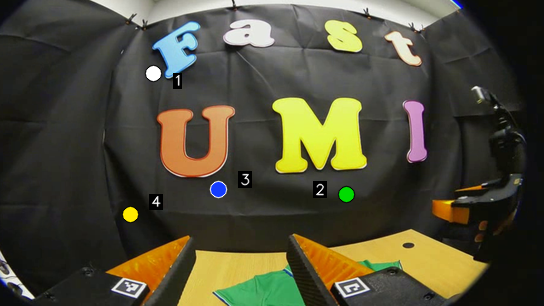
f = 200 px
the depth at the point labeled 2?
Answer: 70.6 cm
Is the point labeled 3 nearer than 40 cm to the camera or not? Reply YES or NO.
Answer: NO
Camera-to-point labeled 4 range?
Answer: 61.5 cm
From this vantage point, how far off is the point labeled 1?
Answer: 73.8 cm
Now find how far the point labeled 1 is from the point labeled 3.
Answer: 70.1 cm
